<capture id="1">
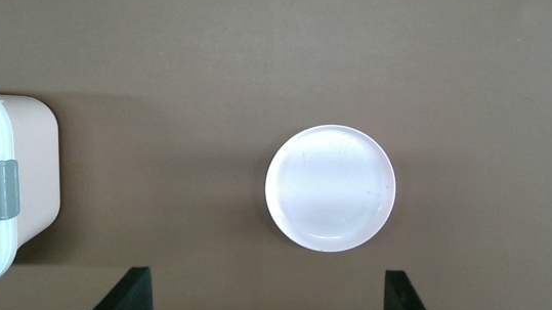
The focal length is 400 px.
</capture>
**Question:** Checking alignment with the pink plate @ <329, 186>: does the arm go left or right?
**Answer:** Right.

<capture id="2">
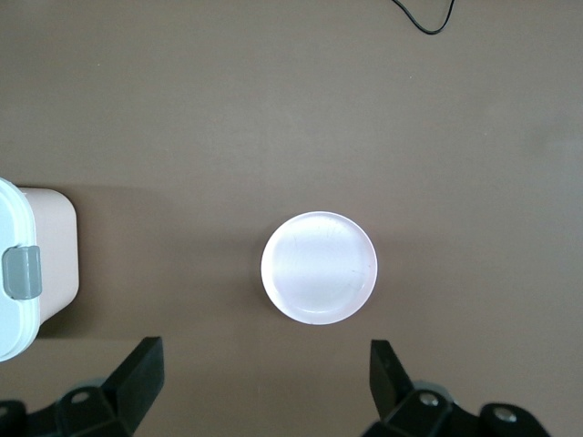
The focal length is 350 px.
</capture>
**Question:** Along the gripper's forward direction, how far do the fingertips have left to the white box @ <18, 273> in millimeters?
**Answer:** 251 millimetres.

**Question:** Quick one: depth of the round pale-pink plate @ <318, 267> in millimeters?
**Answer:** 577 millimetres.

